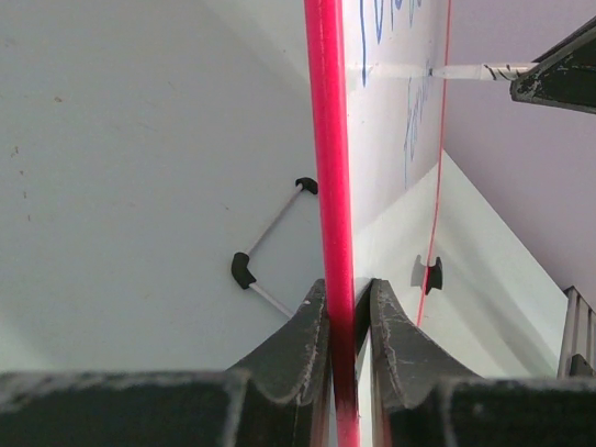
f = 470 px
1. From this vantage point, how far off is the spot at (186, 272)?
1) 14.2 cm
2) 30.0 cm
2
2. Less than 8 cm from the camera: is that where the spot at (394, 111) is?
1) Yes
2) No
2
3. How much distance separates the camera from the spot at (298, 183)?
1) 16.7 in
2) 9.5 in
1
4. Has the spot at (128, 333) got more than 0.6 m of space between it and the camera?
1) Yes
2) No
2
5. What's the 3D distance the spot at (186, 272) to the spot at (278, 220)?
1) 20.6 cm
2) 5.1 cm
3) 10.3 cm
3
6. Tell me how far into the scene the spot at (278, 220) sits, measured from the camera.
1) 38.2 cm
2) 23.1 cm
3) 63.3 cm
1
